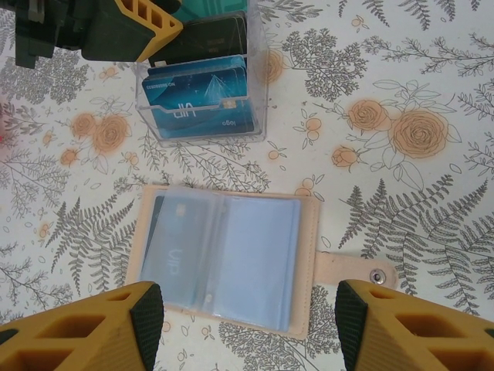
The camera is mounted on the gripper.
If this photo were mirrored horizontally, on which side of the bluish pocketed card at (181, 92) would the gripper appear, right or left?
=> Left.
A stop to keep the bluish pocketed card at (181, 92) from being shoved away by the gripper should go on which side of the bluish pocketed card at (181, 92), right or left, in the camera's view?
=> Left.
